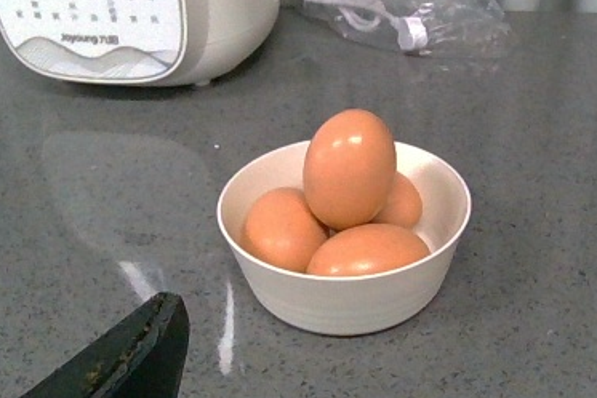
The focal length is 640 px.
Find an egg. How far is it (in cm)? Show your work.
Position in the image: (351, 152)
Edges: (349, 109), (349, 226)
Span in pixels = 226 - 109 = 117 px
Real span ~ 5.4 cm
Distance = focal length * real span / span in pixels = 640 * 5.4 / 117 = 29.5 cm
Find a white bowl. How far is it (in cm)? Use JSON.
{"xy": [375, 302], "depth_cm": 27.0}
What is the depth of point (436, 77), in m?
0.555
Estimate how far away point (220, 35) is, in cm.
49.5
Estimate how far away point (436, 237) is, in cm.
32.4
